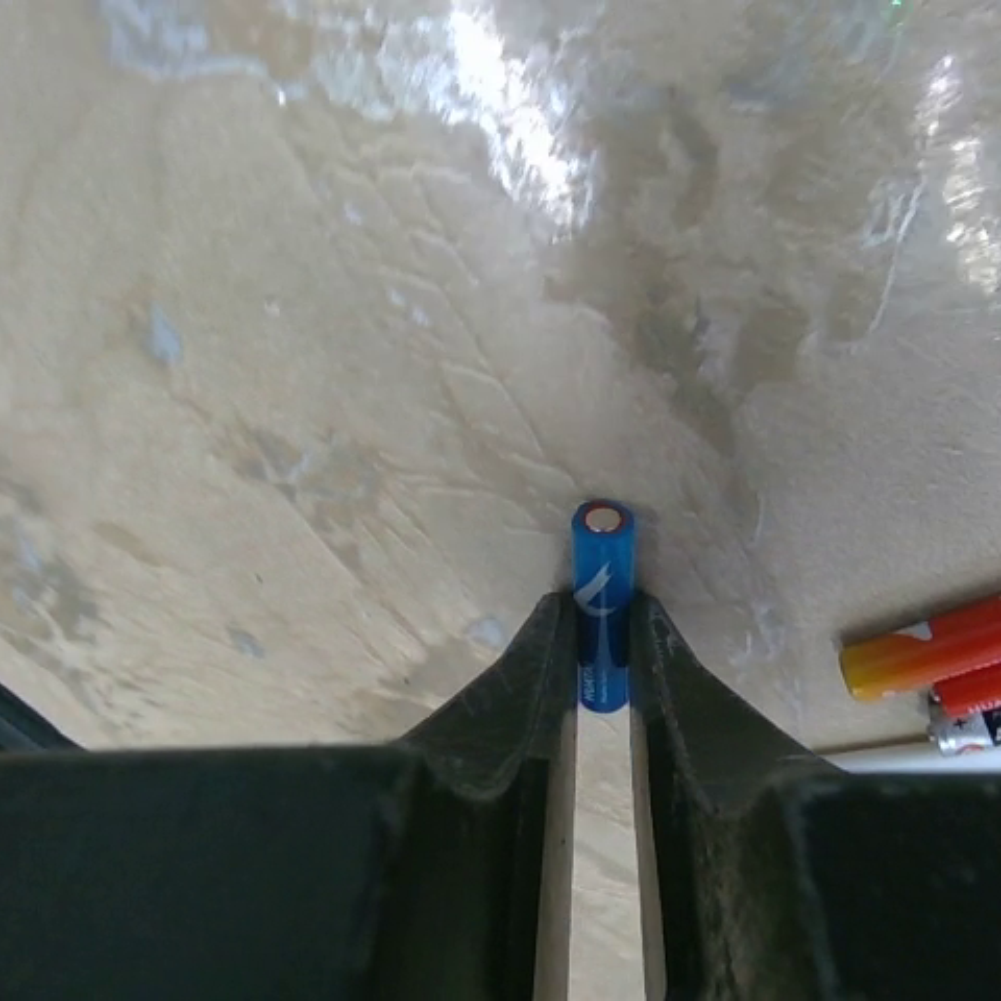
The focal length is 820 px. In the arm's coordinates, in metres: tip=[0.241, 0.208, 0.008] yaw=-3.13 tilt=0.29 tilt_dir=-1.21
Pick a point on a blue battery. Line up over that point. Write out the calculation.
Blue battery: pixel (603, 522)
Spot straight below the gripper: (605, 611)
Gap right in the picture ≈ 0.000 m
Gap up in the picture ≈ 0.021 m
Picture right, in the arm's axes = (cos(yaw), sin(yaw)) = (cos(-3.13), sin(-3.13)) = (-1.000, -0.012)
Picture up, in the arm's axes = (-sin(yaw), cos(yaw)) = (0.012, -1.000)
Move = gap right × picture right + gap up × picture up = 0.000 × (-1.000, -0.012) + 0.021 × (0.012, -1.000) = (0.000, -0.021) m
Goal = tip + move = (0.241, 0.208) + (0.000, -0.021) = (0.241, 0.187) m
Distance to move = √(0.000² + (-0.021)²) = 0.021 m
Lined up before the move (within 0.02 m)? 0.021 ≥ 0.02, so no
